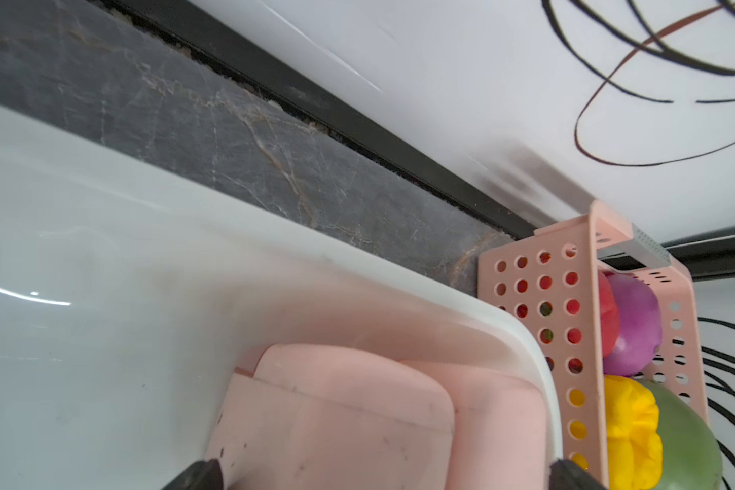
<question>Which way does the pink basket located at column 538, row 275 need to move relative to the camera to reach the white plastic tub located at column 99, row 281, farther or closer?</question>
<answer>closer</answer>
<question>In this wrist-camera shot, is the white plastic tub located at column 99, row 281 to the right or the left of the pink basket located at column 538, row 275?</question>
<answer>left</answer>
